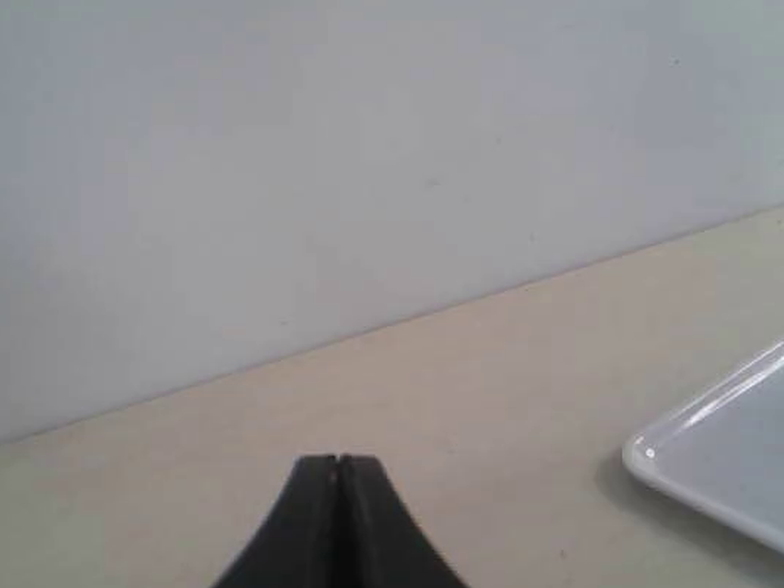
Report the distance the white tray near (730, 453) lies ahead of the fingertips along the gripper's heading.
26.7cm.
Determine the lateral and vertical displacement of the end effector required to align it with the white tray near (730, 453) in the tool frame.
22.5cm right / 15.0cm down.
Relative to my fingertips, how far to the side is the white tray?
22.5cm right.
